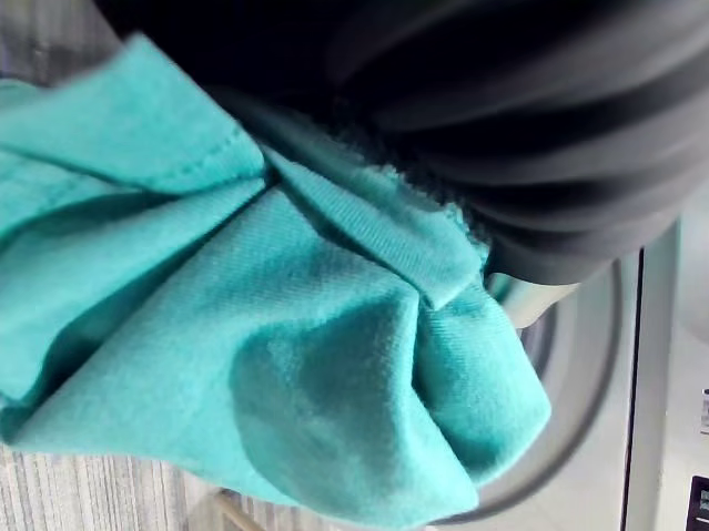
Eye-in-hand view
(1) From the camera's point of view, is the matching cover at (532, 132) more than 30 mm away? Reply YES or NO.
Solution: YES
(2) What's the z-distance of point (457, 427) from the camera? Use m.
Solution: Estimated at 0.075 m.
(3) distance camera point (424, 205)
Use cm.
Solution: Maybe 6.3 cm.
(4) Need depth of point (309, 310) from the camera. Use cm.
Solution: About 6.2 cm from the camera.
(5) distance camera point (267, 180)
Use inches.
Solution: Roughly 2.5 in.
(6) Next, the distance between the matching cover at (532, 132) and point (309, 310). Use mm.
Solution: Somewhere around 46 mm.
